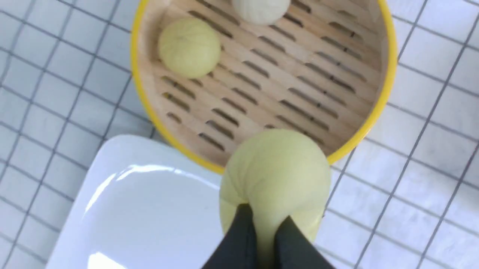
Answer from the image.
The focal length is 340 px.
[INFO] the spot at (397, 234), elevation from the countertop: 0.0 cm.
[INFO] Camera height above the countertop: 33.8 cm.
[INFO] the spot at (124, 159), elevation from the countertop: 1.8 cm.
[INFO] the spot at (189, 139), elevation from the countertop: 4.9 cm.
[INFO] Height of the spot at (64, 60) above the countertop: 0.0 cm.
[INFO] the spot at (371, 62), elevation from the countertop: 4.2 cm.
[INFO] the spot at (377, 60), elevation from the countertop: 4.7 cm.
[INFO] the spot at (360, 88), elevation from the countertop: 4.0 cm.
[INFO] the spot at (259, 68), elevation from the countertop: 2.6 cm.
